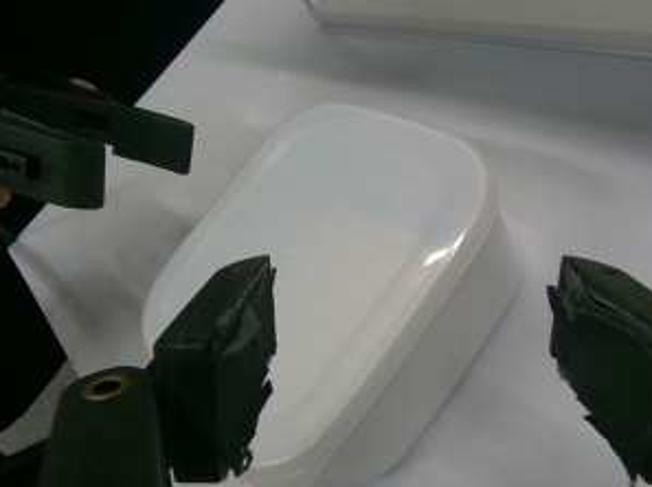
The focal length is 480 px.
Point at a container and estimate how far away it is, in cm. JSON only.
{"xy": [350, 273], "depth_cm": 14.9}
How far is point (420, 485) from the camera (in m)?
0.173
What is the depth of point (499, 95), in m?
0.243
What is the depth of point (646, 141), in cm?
19.5
